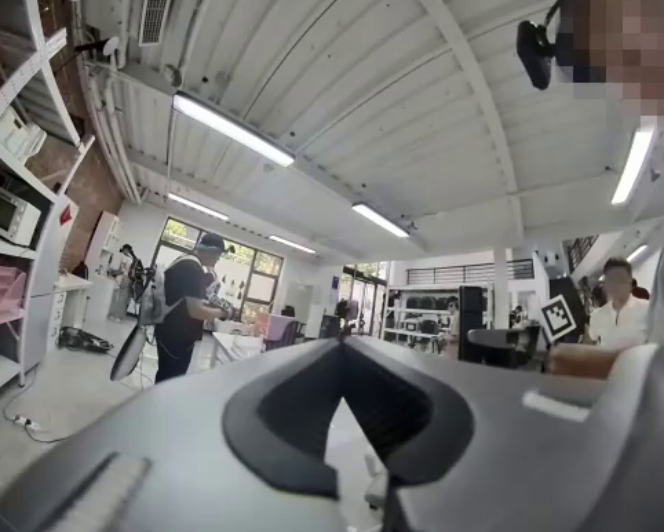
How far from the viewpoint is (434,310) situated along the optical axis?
11.385 feet

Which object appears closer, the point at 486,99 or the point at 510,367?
the point at 510,367

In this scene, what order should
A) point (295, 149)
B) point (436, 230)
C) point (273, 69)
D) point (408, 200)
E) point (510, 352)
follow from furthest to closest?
point (436, 230), point (408, 200), point (295, 149), point (273, 69), point (510, 352)

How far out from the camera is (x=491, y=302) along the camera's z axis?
2762 mm

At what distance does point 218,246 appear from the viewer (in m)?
1.476

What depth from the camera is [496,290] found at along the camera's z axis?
311.9cm

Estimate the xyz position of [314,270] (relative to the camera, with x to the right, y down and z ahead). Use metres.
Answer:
(-0.493, 0.143, 5.947)

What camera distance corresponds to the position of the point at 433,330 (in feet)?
11.528

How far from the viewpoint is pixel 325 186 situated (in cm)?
251.3

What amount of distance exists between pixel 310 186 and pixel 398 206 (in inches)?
55.10

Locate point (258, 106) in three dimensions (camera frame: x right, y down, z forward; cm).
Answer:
(-73.7, -154.1, 161.5)

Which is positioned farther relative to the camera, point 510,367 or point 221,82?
point 221,82

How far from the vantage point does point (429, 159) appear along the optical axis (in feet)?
6.437

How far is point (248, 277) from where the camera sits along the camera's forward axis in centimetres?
511.8

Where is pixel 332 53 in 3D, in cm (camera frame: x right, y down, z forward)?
(0.1, -154.3, 105.1)

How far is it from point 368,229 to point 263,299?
317.3 cm

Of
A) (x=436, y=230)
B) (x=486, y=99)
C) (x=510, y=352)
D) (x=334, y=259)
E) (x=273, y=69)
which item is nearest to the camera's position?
(x=510, y=352)

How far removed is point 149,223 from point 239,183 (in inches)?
117.21

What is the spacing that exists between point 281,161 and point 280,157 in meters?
0.059

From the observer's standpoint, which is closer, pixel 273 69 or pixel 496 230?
pixel 273 69

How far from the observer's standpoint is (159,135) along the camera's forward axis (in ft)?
6.788

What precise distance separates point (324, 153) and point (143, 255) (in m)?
4.842

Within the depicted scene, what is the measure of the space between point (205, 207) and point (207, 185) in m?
0.437
